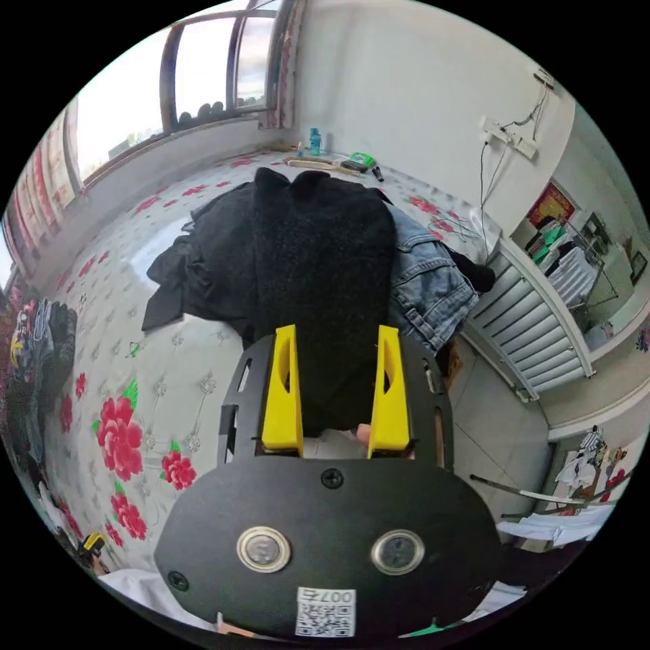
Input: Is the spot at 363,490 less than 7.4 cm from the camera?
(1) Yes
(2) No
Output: 1
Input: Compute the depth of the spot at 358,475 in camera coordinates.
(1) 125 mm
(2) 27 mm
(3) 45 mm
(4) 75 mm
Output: 3
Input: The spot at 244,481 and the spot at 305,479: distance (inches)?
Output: 0.7 in
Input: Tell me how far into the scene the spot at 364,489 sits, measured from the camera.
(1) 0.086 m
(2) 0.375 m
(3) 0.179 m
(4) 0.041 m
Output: 4
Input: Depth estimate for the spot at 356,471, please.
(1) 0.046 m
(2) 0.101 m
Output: 1
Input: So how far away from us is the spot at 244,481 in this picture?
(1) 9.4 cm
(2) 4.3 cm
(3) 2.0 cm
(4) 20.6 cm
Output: 2
